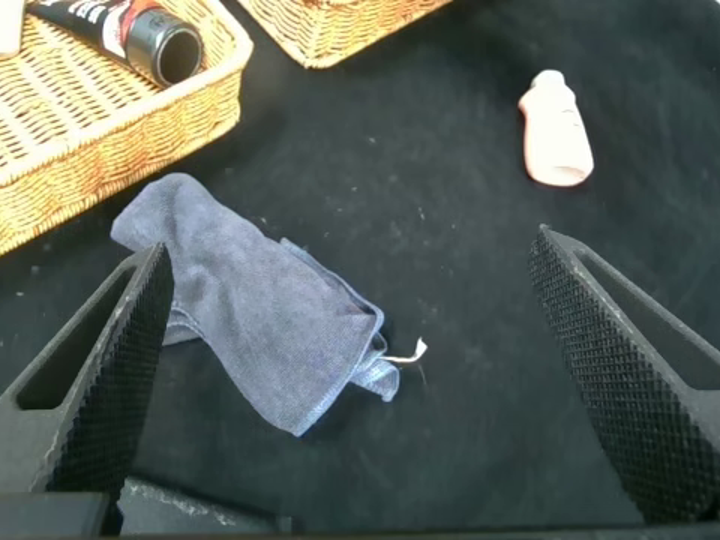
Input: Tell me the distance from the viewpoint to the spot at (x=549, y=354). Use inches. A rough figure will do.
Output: ~14 in
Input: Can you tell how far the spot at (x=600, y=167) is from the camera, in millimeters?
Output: ~463 mm
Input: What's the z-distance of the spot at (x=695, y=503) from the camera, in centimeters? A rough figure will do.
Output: ~8 cm
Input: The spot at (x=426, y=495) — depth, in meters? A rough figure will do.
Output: ~0.29 m
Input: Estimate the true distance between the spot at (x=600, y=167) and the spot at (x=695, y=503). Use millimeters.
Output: ~440 mm
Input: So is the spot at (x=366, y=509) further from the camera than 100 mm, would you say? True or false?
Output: true
